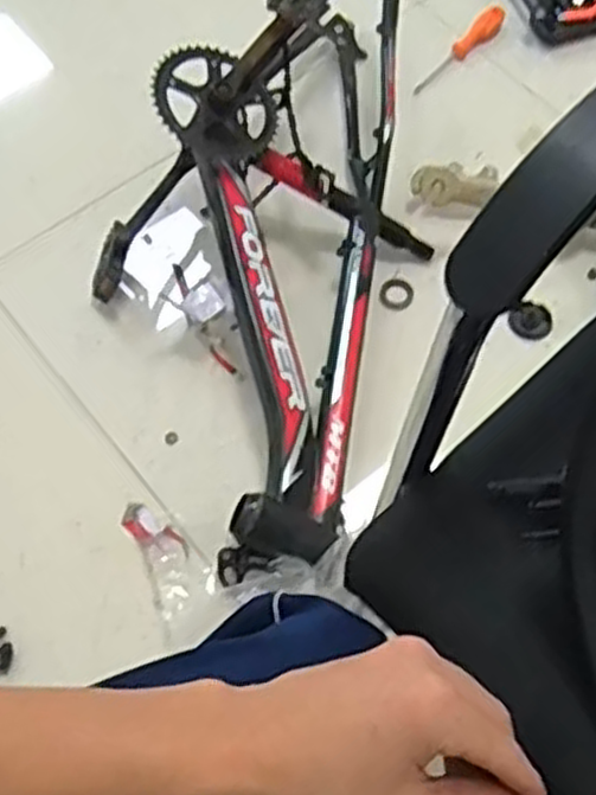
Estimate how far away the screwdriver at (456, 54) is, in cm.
137.3
